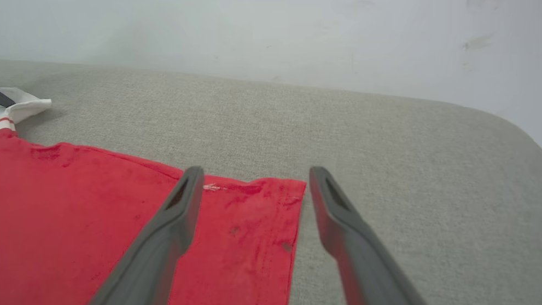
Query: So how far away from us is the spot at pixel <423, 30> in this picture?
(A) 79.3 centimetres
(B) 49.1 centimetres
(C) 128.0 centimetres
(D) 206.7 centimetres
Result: (B) 49.1 centimetres
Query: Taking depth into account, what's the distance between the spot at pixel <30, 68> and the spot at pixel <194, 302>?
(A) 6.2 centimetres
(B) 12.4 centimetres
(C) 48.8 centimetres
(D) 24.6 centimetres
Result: (C) 48.8 centimetres
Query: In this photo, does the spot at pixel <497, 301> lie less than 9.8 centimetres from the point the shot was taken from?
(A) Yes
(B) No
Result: (B) No
